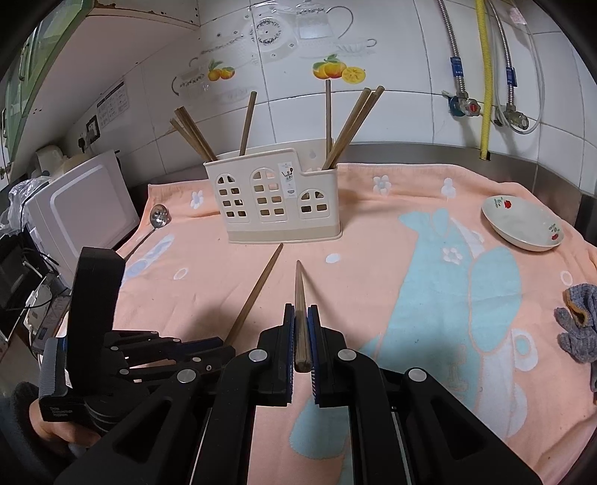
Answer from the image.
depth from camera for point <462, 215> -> About 346 millimetres.
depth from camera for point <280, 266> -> About 310 millimetres.
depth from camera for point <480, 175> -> About 348 millimetres.
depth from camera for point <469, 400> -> About 120 millimetres.
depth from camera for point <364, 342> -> About 197 millimetres.
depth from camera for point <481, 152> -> About 327 millimetres.
